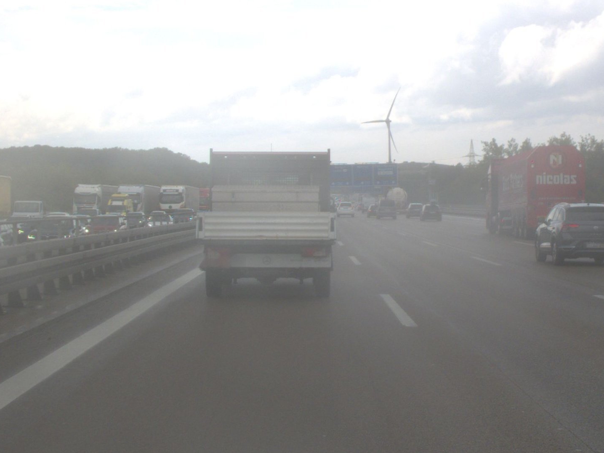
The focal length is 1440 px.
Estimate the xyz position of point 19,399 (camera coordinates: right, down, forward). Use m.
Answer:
(-2.18, 1.32, 11.15)

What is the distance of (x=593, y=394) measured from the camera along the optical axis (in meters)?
11.6

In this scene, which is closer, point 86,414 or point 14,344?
point 86,414

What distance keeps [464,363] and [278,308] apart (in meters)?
7.09

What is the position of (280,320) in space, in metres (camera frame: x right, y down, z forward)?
(-0.29, 1.27, 19.67)

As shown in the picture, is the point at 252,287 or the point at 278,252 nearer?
the point at 252,287

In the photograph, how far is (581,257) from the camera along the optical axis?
33697 millimetres

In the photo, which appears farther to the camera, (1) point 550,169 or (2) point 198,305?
(1) point 550,169

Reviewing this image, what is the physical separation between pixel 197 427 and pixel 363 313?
10048 mm

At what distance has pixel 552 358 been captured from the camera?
46.5 feet

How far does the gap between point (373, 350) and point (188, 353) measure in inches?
75.2

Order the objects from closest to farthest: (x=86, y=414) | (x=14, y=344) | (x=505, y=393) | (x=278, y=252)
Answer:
(x=86, y=414) < (x=505, y=393) < (x=14, y=344) < (x=278, y=252)

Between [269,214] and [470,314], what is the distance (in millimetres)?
3083

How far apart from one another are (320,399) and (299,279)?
9.13 m

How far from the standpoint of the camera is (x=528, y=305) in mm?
21474

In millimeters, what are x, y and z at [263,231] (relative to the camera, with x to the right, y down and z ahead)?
(-532, 72, 19915)

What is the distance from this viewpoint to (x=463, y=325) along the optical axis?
18.0 metres

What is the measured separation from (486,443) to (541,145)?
172 feet

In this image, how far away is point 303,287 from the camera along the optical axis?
66.3 feet

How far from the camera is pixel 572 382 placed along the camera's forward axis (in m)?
12.4

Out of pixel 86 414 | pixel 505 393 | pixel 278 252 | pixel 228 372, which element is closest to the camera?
pixel 86 414

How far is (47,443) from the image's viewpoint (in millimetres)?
9132

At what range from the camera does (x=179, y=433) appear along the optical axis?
9.45 meters
